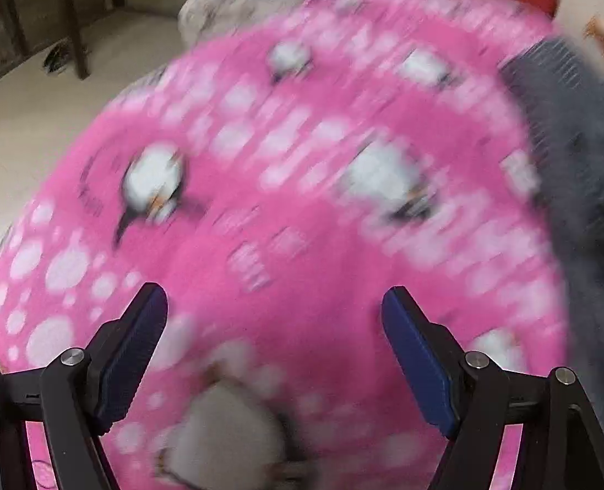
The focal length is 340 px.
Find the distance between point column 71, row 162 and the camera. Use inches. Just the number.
6.0
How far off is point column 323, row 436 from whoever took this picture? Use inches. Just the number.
4.3
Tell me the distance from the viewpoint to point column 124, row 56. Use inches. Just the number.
51.1
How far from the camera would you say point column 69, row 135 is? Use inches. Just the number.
39.5
